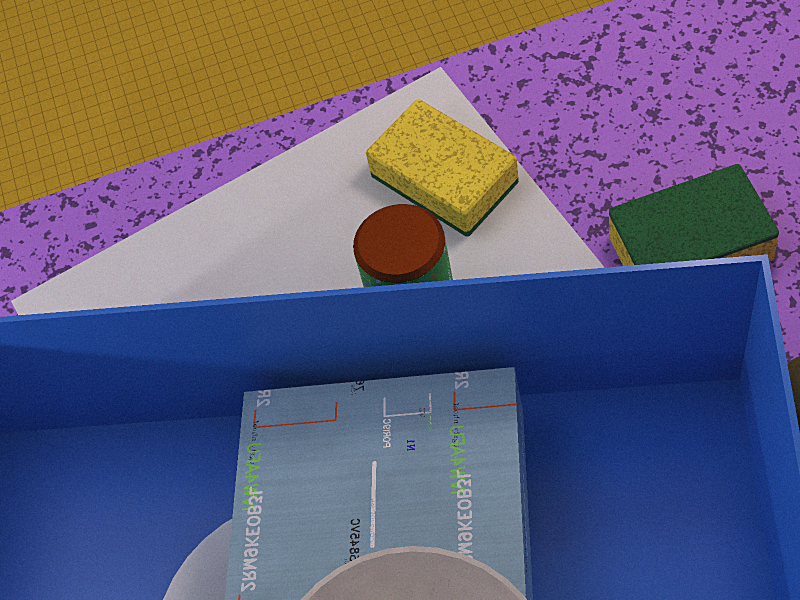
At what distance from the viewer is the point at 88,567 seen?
1.02 meters

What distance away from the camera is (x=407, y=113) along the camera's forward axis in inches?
45.26

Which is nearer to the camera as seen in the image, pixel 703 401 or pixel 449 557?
pixel 449 557

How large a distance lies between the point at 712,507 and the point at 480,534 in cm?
19.1

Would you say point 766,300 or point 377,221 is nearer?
point 766,300

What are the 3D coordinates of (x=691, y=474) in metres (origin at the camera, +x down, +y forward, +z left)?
(0.125, 0.994, -0.209)

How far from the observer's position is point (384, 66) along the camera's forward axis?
6.808 ft

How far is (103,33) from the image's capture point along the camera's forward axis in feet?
7.16

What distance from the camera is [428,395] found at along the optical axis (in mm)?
963

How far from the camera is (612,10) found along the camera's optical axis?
1223 mm

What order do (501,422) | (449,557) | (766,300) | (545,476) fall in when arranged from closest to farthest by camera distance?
(449,557)
(766,300)
(501,422)
(545,476)

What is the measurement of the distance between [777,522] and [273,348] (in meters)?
0.36

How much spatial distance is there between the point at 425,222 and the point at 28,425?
1.154 feet

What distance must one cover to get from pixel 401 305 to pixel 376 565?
20.2 centimetres

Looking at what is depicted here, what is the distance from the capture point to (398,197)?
45.32 inches

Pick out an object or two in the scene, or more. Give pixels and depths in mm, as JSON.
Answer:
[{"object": "sponge", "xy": [443, 167], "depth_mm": 1117}]

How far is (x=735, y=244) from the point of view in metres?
1.04

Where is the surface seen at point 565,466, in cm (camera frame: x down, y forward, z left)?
(12.1, 101.0, -12.0)
